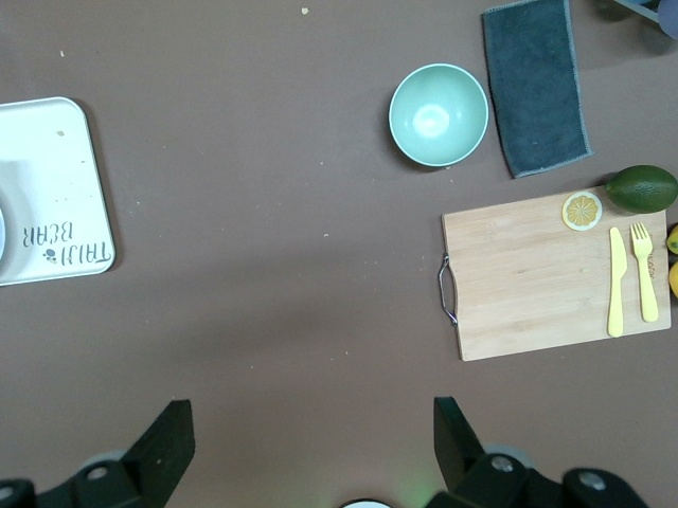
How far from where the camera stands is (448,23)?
0.578 m

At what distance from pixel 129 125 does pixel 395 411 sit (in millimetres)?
613

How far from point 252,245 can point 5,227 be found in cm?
38.8

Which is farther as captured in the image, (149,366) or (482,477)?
(149,366)

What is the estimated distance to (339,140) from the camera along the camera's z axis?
60.7cm

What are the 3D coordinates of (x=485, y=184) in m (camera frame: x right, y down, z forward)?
(0.217, -0.107, 0.616)

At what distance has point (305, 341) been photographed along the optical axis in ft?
2.167

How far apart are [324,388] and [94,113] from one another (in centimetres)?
55.4

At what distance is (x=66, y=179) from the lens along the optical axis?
2.034 ft

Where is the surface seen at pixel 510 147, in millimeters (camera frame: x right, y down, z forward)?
(249, -159, 601)

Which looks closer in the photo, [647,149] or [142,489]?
[142,489]

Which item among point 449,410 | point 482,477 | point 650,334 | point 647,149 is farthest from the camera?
point 650,334

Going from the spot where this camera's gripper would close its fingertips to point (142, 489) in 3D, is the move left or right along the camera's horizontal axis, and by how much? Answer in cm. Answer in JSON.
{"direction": "left", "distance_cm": 4.4}

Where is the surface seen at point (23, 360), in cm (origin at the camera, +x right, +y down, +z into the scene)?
(-52.6, 17.4, 67.3)

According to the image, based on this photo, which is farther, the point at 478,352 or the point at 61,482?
the point at 61,482

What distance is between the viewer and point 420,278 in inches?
25.20

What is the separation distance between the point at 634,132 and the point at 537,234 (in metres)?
0.203

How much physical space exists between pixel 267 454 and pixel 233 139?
522 mm

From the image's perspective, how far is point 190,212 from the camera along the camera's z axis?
2.062 ft

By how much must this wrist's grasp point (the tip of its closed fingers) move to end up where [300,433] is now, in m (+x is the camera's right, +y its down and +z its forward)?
(-0.058, 0.240, 0.525)

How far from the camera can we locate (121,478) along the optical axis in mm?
101

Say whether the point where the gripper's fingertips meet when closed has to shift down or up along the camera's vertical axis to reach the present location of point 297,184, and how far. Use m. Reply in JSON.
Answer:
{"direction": "up", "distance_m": 0.167}

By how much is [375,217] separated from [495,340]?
272 millimetres

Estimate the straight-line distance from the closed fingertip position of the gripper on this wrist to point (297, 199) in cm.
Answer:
48.4

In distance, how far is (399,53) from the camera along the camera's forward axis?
58.5cm

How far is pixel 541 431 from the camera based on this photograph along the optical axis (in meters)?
0.678

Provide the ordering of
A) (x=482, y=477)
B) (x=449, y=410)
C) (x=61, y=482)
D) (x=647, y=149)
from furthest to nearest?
(x=61, y=482)
(x=647, y=149)
(x=449, y=410)
(x=482, y=477)
